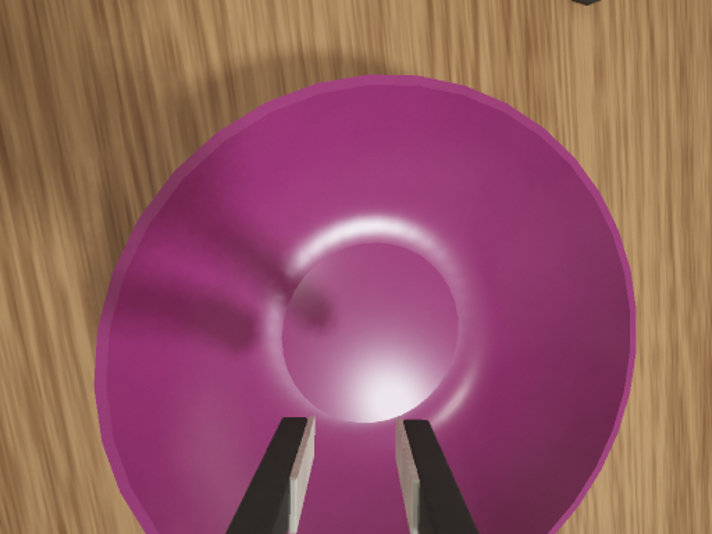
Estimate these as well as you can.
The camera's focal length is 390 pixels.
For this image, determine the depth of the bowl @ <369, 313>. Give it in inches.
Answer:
roughly 6.6 in
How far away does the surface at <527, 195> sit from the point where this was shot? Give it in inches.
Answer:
roughly 6.0 in
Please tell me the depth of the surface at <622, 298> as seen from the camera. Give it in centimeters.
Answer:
roughly 14.8 cm
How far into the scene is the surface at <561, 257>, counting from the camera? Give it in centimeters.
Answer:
roughly 15.8 cm
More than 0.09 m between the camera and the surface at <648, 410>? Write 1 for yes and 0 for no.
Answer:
1
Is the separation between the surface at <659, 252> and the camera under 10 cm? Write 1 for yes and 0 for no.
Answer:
0
